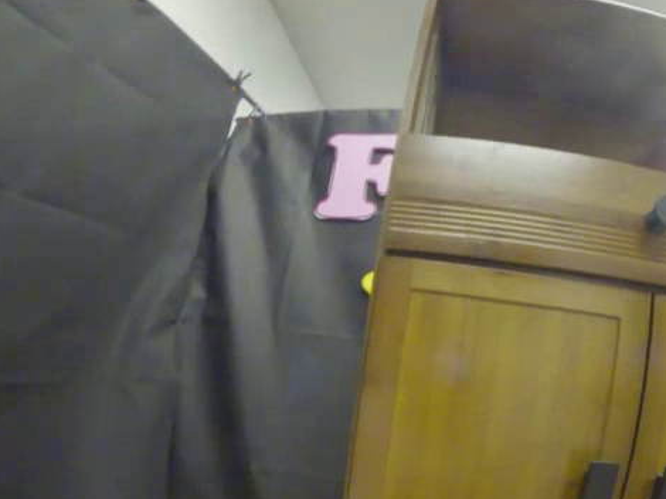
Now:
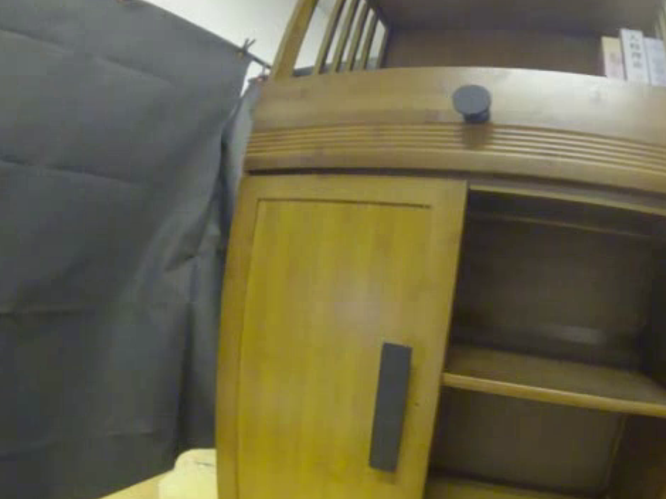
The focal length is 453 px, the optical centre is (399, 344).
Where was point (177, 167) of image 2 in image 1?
[160, 220]
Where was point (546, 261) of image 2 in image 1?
hidden
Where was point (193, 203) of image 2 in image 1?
[176, 259]
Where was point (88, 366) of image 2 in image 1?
[63, 446]
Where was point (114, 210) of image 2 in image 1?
[93, 262]
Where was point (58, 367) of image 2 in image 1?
[30, 447]
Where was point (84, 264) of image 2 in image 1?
[59, 324]
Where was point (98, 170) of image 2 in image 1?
[80, 213]
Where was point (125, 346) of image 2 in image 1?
[102, 423]
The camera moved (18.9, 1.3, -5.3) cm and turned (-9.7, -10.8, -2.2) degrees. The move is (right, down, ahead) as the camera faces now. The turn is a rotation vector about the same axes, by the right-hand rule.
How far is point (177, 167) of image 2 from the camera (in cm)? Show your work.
In image 1: (160, 220)
Lens distortion: too large to triangulate
Depth by eye ~ 89.7 cm
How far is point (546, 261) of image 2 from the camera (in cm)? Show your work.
In image 1: hidden, so can't triangulate
Depth by eye ~ 75.3 cm
